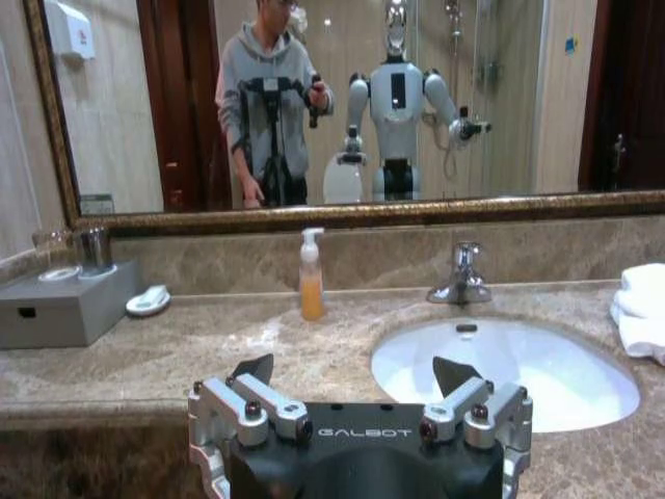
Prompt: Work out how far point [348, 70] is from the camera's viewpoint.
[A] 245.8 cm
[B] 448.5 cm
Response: A

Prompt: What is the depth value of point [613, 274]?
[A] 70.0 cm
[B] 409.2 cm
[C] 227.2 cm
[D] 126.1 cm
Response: A

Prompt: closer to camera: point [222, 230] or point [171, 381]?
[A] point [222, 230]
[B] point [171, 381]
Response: B

